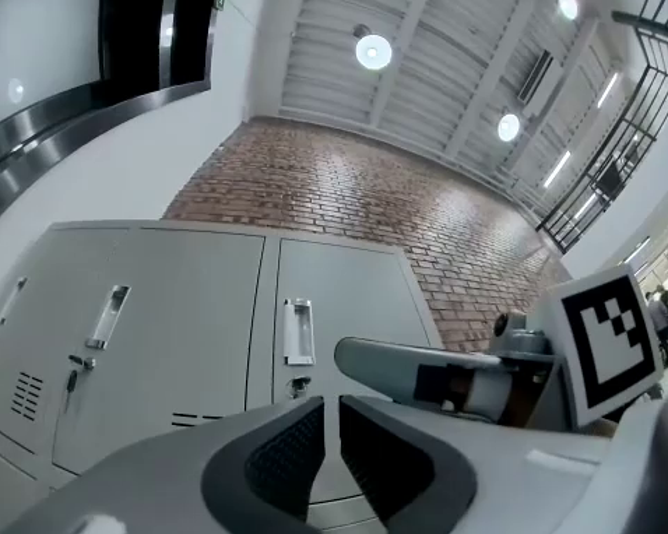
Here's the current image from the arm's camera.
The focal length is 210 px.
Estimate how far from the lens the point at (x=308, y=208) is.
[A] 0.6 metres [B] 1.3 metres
B
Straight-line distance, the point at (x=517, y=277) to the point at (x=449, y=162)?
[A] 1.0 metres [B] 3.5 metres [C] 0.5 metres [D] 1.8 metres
B
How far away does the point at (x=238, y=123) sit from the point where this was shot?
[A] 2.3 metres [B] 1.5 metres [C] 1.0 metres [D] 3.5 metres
A
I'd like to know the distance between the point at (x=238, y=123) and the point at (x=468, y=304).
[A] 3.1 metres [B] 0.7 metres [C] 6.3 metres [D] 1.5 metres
A
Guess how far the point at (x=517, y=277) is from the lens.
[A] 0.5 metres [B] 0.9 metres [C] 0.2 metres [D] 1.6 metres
D
